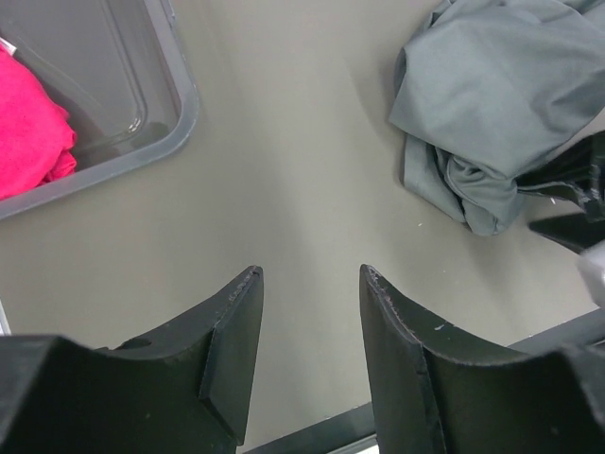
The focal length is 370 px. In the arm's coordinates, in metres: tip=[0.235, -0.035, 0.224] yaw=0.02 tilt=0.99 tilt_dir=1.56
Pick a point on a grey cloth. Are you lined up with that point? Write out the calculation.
Grey cloth: pixel (501, 78)
Where the gripper would land, going straight down: (303, 272)
Offset right in the picture ≈ 0.166 m
Offset up in the picture ≈ 0.161 m
Picture right, in the arm's axes = (cos(yaw), sin(yaw)) = (cos(0.02), sin(0.02)) = (1.000, 0.020)
Picture up, in the arm's axes = (-sin(yaw), cos(yaw)) = (-0.020, 1.000)
Move = offset right × picture right + offset up × picture up = 0.166 × (1.000, 0.020) + 0.161 × (-0.020, 1.000) = (0.163, 0.164) m
Goal = tip + move = (0.235, -0.035) + (0.163, 0.164) = (0.398, 0.129) m
Length of the move = √(0.163² + 0.164²) = 0.231 m
Lined up (within 0.02 m)? 0.231 ≥ 0.02, so no
